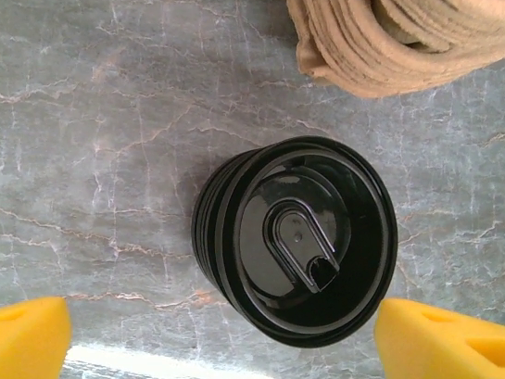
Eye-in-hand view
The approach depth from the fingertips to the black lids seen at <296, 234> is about 9 centimetres.
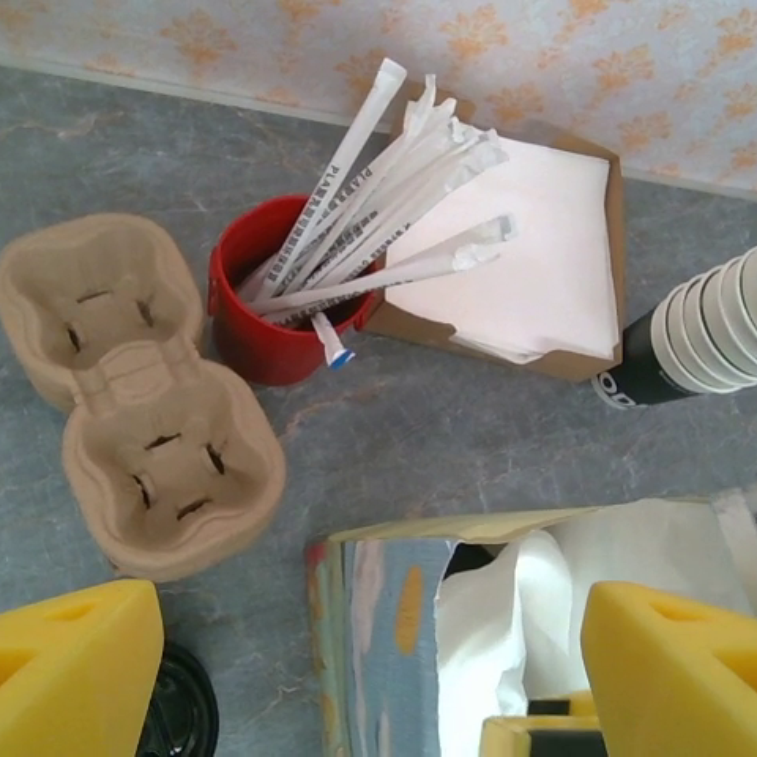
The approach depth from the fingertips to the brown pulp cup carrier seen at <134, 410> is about 23 centimetres.
